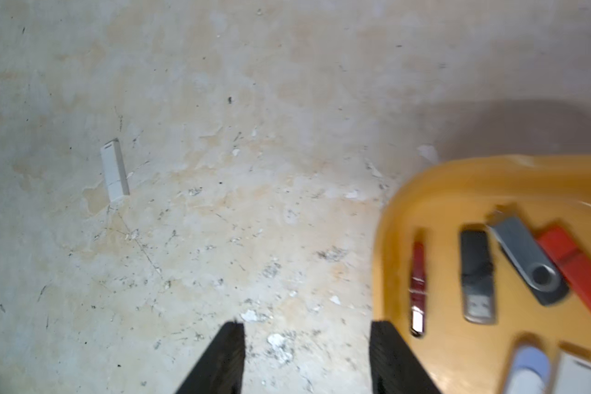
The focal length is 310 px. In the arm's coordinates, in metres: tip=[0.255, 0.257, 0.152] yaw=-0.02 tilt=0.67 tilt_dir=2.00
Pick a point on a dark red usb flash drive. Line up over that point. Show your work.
Dark red usb flash drive: at (588, 282)
Where the gripper would land: (358, 262)
Offset right in the image ≈ 0.134 m
Offset up in the image ≈ -0.001 m
Image right, in the arm's axes = (cos(yaw), sin(yaw)) = (cos(-0.02), sin(-0.02)) = (1.000, -0.020)
Image up, in the arm's axes = (-sin(yaw), cos(yaw)) = (0.020, 1.000)
Move = offset right × image right + offset up × image up = 0.134 × (1.000, -0.020) + (-0.001) × (0.020, 1.000) = (0.134, -0.004) m
Target = tip + move = (0.255, 0.257) + (0.134, -0.004) = (0.389, 0.253) m
Distance to move = √(0.134² + (-0.004)²) = 0.134 m
Already lined up (within 0.02 m)? 0.134 ≥ 0.02, so no
